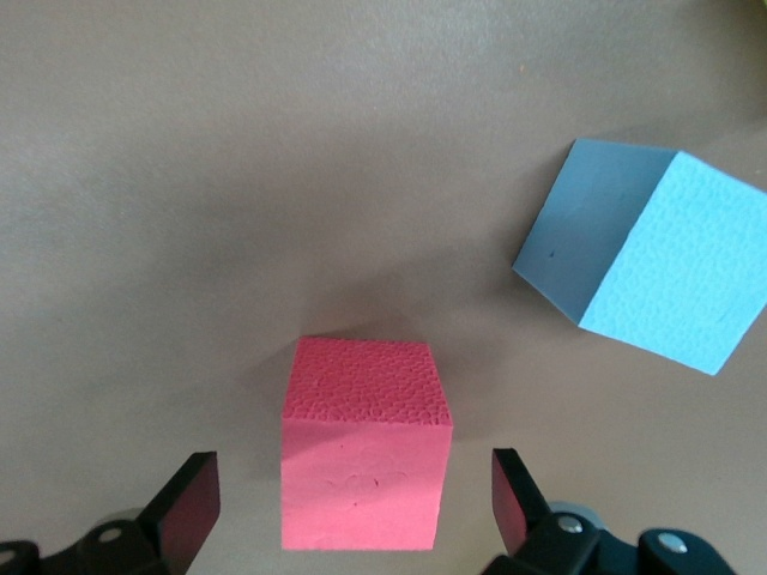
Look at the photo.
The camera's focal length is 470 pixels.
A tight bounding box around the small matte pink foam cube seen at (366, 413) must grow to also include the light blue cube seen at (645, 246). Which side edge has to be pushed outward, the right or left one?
right
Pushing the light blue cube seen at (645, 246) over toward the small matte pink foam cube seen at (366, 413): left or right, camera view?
left
